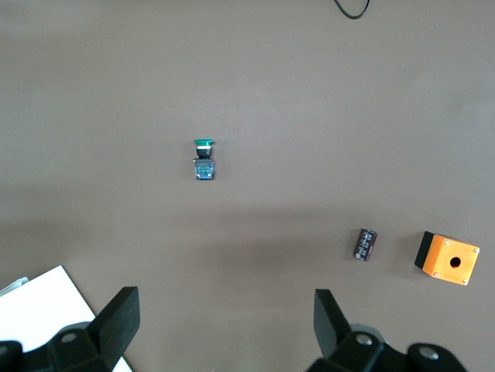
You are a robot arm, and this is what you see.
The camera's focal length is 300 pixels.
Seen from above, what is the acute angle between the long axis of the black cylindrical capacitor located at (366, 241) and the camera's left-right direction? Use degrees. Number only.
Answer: 71
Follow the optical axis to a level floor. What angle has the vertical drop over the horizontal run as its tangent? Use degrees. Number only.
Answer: 84
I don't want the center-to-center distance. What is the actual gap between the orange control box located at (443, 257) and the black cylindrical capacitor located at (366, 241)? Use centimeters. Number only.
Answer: 10.0
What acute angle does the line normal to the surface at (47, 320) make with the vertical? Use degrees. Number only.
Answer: 79
